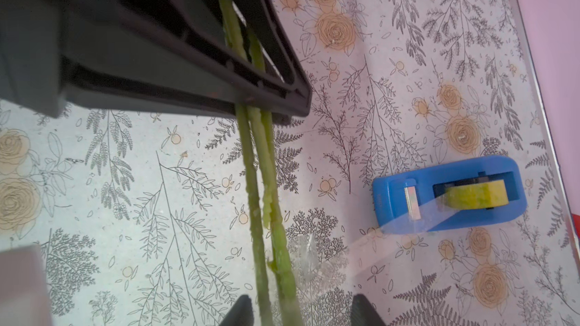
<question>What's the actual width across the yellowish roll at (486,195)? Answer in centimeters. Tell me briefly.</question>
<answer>The real-world width of the yellowish roll at (486,195) is close to 1.8 centimeters.</answer>
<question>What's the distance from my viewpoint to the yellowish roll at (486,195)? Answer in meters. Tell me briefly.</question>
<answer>The yellowish roll at (486,195) is at a depth of 0.180 meters.</answer>
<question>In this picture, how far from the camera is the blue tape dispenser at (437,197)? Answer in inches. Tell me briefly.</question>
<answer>Looking through the camera, the blue tape dispenser at (437,197) is about 7.9 inches away.</answer>
